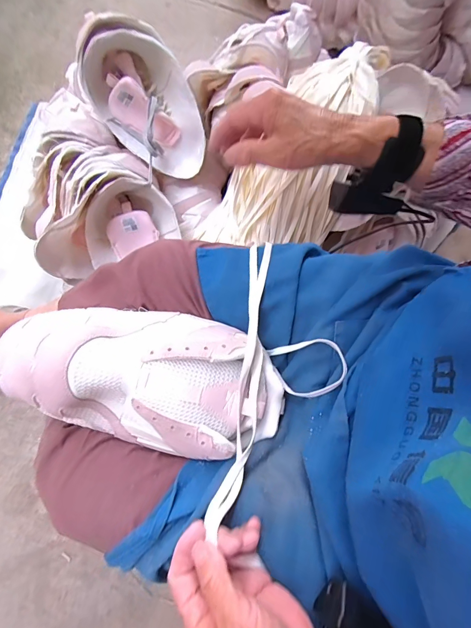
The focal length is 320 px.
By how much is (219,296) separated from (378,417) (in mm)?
200

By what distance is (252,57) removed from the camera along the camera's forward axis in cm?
59.5

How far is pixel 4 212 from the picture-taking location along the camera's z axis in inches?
30.71

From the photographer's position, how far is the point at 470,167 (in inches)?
10.77

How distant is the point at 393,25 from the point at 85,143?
2.555 feet

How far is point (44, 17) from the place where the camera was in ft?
3.10

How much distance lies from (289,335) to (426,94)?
46.5cm

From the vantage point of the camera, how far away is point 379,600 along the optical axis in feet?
0.85

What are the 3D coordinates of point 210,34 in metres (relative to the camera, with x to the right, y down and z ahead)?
(-0.074, -0.846, 0.977)

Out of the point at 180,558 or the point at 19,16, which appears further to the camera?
the point at 19,16

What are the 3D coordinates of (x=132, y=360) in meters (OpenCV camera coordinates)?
(-0.096, 0.043, 0.300)

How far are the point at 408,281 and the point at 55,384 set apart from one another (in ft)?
1.17

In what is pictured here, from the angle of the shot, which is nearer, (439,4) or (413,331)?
(413,331)

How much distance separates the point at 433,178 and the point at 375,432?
0.23 m

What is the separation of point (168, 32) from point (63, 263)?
34.80 inches

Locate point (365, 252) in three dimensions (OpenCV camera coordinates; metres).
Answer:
(0.285, -0.134, 0.707)

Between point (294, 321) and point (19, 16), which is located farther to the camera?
point (19, 16)

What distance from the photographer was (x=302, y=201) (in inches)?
21.19

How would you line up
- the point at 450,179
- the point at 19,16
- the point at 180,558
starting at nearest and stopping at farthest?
the point at 180,558 → the point at 450,179 → the point at 19,16

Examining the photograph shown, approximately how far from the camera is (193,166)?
621 mm

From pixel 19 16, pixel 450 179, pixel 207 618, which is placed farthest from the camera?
pixel 19 16

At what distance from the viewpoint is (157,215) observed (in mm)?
609

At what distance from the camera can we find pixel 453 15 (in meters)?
0.78
